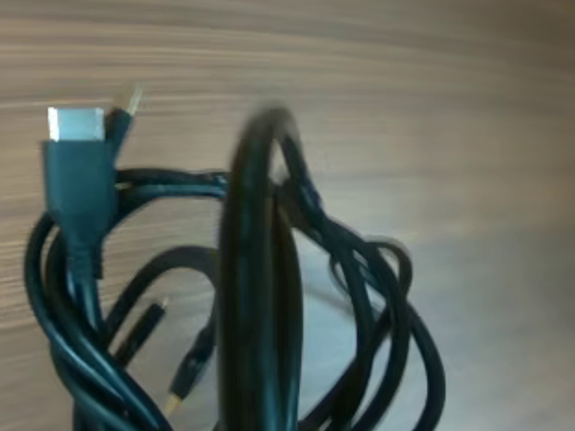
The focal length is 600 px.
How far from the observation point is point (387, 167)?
0.44m

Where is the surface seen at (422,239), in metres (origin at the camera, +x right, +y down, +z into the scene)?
(0.100, 0.018, 0.450)

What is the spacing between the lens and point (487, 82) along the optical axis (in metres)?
0.52

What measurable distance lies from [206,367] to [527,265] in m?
0.32

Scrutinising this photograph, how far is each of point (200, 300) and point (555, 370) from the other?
0.35 m

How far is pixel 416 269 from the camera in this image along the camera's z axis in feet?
1.45

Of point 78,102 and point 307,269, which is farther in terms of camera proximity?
point 307,269

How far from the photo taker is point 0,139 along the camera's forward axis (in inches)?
11.49

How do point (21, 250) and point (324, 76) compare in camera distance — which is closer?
point (21, 250)

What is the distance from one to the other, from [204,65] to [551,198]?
0.35m

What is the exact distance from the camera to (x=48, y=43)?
1.023 feet

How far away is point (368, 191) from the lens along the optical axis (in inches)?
16.77

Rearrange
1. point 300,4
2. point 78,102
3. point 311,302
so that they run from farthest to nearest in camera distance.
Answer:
point 300,4
point 311,302
point 78,102

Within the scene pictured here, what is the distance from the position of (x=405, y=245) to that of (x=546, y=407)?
8.22 inches

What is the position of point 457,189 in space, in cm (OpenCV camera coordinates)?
(13.5, -2.0, 48.1)

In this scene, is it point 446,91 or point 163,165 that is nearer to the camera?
point 163,165

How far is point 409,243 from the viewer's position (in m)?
0.44

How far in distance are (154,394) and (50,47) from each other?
192 millimetres

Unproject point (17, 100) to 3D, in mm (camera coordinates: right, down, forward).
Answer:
(-136, -58, 299)

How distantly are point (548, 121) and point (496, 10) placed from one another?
0.11 meters

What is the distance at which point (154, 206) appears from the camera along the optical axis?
0.33 meters

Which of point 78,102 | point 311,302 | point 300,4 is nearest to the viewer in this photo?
point 78,102

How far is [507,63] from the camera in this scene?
0.54m
